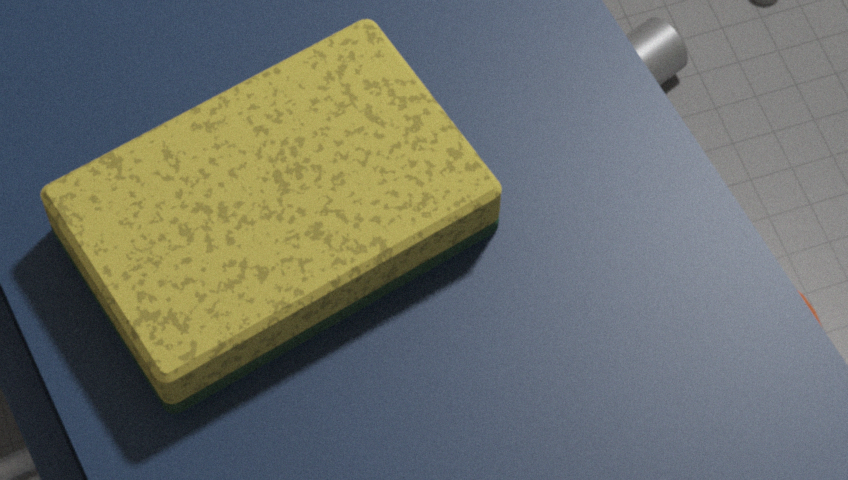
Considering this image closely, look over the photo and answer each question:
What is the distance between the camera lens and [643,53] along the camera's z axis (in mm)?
1010

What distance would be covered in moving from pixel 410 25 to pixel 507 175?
0.06 meters

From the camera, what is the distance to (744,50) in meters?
1.05

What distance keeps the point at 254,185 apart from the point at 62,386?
0.08 meters

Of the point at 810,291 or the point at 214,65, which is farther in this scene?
the point at 810,291

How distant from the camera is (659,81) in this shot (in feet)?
3.34

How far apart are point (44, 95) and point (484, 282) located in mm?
151

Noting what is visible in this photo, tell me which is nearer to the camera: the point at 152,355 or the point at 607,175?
the point at 152,355

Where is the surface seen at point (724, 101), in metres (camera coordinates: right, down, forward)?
(0.164, -0.076, 1.034)

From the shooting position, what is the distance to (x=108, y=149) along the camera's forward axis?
0.58m

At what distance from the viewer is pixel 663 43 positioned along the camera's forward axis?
1.01 metres

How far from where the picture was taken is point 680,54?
3.341 feet

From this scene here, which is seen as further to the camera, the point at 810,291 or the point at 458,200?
the point at 810,291

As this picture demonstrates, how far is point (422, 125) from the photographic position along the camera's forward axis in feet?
1.83

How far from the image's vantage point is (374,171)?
55.0 cm

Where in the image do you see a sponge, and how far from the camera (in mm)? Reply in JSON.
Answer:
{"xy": [271, 212], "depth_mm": 543}

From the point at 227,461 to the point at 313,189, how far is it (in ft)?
0.27

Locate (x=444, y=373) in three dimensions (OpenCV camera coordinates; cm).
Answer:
(0.6, 3.8, 54.6)
